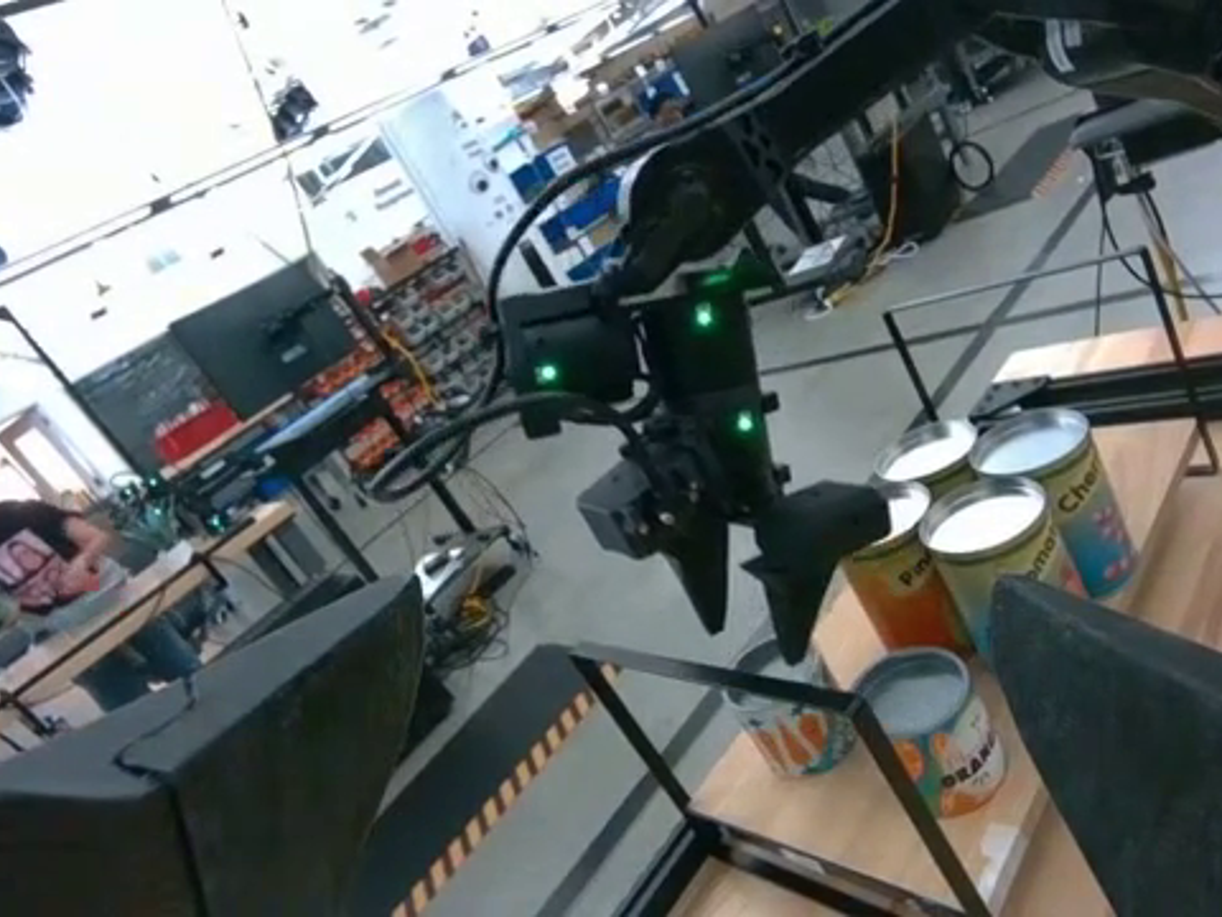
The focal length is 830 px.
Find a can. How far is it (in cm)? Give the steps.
Pixel: (1039, 447)
Edge pixels: (1010, 422), (1136, 559)
Apparent size = √((1136 - 1010)² + (559 - 422)²) = 186 px
Physical size ≈ 10.6 cm
Distance from the camera = focal length × physical size / apparent size = 830 × 10.6 / 186 = 47.3 cm
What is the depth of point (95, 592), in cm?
263.0
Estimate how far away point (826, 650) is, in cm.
57.7
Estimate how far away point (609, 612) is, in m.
2.732
